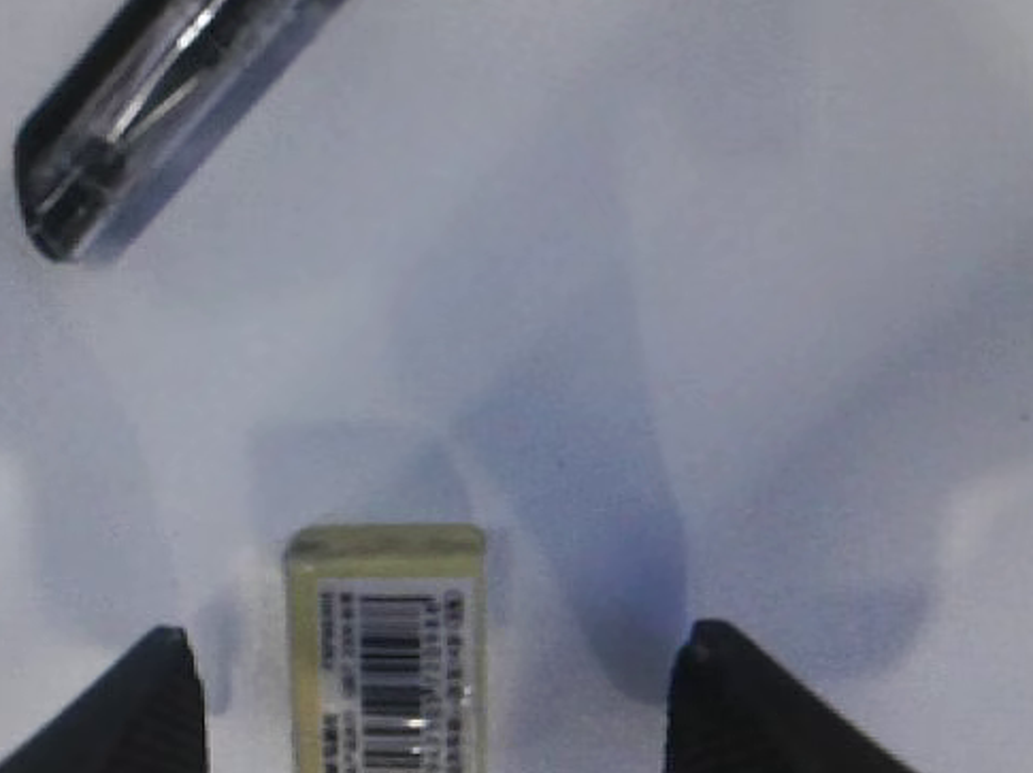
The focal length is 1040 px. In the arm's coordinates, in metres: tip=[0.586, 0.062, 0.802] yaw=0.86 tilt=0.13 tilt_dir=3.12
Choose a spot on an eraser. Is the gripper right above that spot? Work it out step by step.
Eraser: pixel (388, 673)
Where the gripper would land: (432, 652)
Error right in the picture ≈ -0.004 m
Error up in the picture ≈ 0.000 m
Picture right, in the arm's axes = (cos(yaw), sin(yaw)) = (cos(0.86), sin(0.86)) = (0.652, 0.758)
Picture up, in the arm's axes = (-sin(yaw), cos(yaw)) = (-0.758, 0.652)
Move = error right · picture right + error up · picture up = -0.004 · (0.652, 0.758) + 0.000 · (-0.758, 0.652) = (-0.003, -0.003) m
Goal = tip + move = (0.586, 0.062) + (-0.003, -0.003) = (0.583, 0.059) m
Distance to move = √((-0.003)² + (-0.003)²) = 0.004 m
Lined up (within 0.02 m)? 0.004 < 0.02, so yes
